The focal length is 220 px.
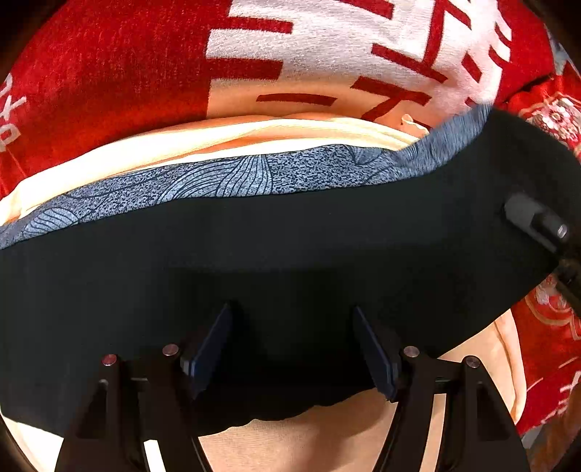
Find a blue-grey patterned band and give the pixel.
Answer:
(218,182)

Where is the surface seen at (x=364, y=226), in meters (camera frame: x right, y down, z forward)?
(0.048, -0.011, 0.136)

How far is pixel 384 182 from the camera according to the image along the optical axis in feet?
0.484

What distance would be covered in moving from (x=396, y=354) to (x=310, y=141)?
13.9 cm

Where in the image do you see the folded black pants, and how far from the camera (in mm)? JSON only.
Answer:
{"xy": [291, 240], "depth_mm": 128}

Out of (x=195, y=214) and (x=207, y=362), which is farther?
(x=195, y=214)

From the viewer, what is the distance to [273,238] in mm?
127

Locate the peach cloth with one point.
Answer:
(327, 439)

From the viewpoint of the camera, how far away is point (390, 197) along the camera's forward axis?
14.4 centimetres

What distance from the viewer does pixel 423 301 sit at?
0.125m

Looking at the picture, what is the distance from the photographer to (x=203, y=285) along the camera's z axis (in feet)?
0.374

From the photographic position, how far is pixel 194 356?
6.6cm

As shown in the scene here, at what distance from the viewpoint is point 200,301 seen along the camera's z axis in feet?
0.364

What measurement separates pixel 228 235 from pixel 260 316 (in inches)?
1.91

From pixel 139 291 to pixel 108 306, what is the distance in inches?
1.10

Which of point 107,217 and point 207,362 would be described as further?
point 107,217

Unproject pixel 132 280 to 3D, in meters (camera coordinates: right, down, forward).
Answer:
(-0.093, 0.021, 0.109)

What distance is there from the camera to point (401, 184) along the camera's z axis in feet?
0.488

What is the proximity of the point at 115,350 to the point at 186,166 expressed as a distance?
12.7cm
